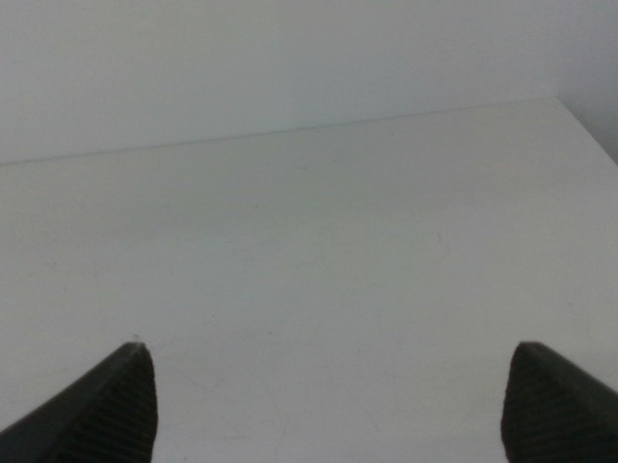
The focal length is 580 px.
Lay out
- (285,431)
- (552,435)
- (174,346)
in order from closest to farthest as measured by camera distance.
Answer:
(552,435) < (285,431) < (174,346)

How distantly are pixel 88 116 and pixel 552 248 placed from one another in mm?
481

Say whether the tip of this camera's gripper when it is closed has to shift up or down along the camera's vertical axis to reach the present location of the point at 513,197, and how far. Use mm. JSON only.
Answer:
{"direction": "up", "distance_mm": 59}

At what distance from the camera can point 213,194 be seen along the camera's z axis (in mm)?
531

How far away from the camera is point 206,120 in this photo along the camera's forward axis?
2.053 ft

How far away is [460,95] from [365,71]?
0.104 m

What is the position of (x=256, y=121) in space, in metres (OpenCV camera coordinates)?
(-0.056, -0.119, 0.627)

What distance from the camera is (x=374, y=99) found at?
613mm

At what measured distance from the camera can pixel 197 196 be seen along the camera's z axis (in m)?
0.533

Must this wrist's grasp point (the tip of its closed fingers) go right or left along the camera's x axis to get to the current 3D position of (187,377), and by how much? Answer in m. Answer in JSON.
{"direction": "left", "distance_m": 0.075}

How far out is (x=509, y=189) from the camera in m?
0.474

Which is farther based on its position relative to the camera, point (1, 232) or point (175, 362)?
point (1, 232)

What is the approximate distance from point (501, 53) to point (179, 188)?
34.4 cm

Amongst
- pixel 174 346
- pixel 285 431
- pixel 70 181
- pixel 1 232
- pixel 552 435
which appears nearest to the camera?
pixel 552 435

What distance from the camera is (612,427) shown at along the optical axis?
0.276 feet

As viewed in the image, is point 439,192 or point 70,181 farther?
point 70,181

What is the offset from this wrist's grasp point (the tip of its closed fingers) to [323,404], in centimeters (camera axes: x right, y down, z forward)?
(0.4, 5.9, 19.1)

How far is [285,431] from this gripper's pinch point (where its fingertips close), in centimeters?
19.3

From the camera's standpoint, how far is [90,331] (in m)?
0.386

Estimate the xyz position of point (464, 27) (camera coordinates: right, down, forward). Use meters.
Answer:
(0.150, -0.198, 0.573)

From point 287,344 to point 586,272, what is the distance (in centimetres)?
19.4

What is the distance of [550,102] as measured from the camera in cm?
60.9

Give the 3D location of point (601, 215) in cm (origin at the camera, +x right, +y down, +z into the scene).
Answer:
(20.9, -1.1, 42.6)

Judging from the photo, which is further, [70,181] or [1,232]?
[70,181]

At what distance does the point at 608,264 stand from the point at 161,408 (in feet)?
0.949

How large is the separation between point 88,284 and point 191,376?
0.467ft

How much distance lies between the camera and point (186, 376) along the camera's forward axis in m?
0.340
